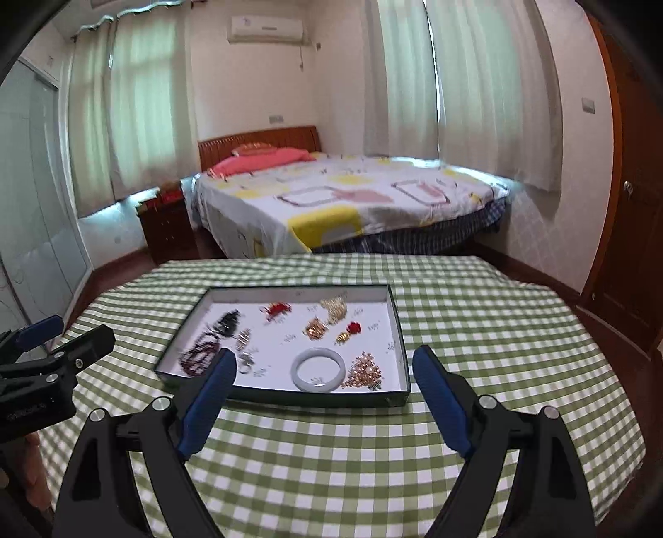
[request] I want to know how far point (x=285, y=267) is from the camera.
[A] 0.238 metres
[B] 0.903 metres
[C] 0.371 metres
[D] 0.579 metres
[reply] D
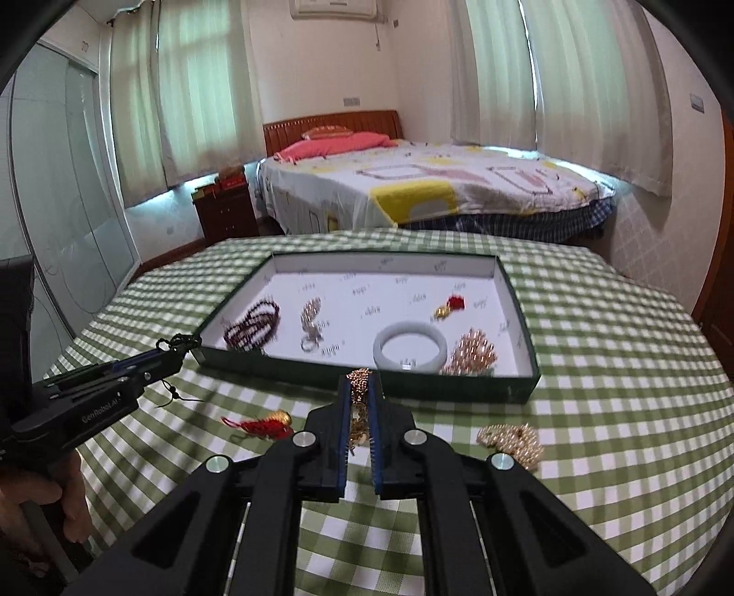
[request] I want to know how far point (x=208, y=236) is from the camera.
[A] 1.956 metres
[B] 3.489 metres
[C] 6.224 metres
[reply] A
